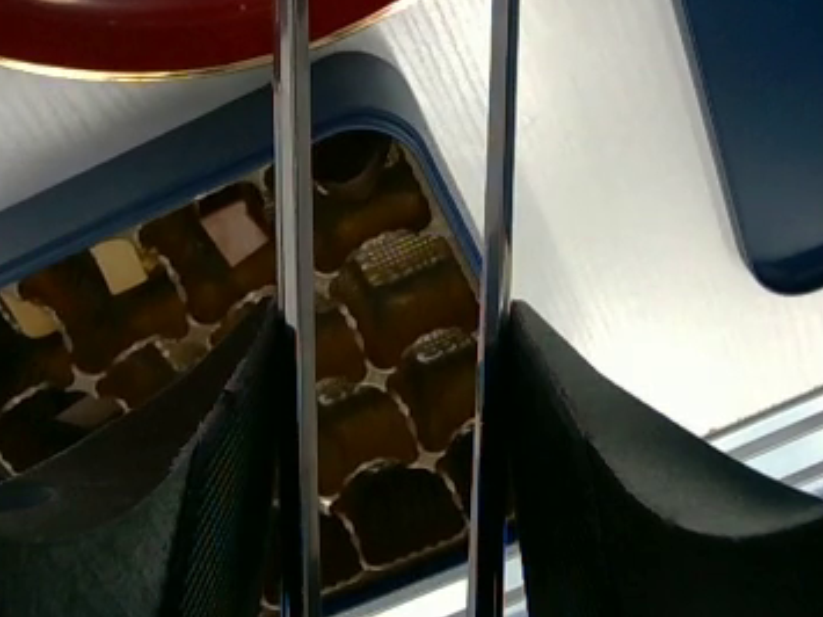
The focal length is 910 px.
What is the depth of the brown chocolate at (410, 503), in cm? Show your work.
Real size ≈ 4.0 cm
Edge pixels: (355, 532), (446, 486)
Size in the image = sqrt((446 - 355)^2 + (532 - 486)^2) = 102 px
Depth = focal length * real size / size in the image = 910 * 4.0 / 102 = 35.7 cm
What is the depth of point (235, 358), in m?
0.112
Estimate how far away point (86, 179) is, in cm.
30.9
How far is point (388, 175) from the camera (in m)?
0.305
